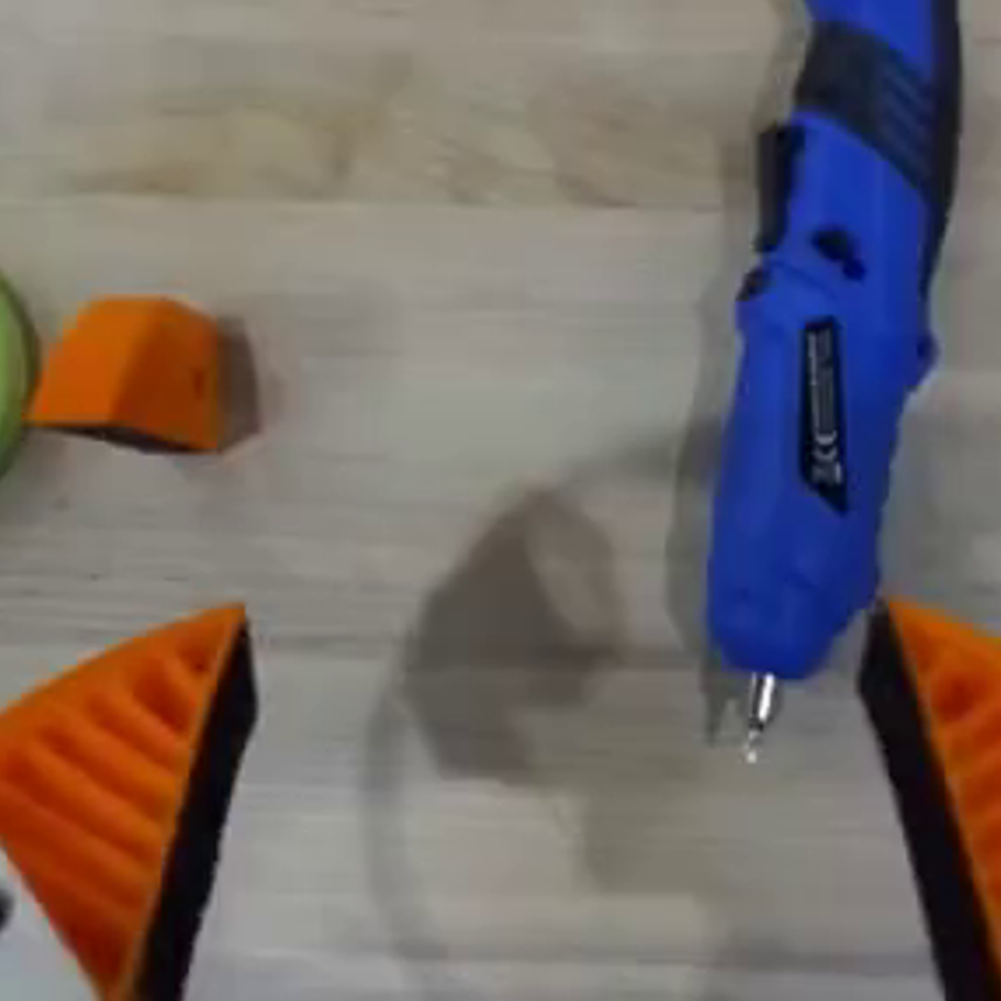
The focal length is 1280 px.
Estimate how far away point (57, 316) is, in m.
0.390
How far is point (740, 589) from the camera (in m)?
0.343
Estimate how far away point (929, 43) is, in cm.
34.6
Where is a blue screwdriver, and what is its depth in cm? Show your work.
Pixel: (862, 152)
Opposite edges: (744, 348), (928, 371)
Apparent size = √((928 - 744)² + (371 - 348)²) = 185 px
Actual size ≈ 5.2 cm
Distance = focal length · actual size / apparent size = 1280 · 5.2 / 185 = 36.0 cm
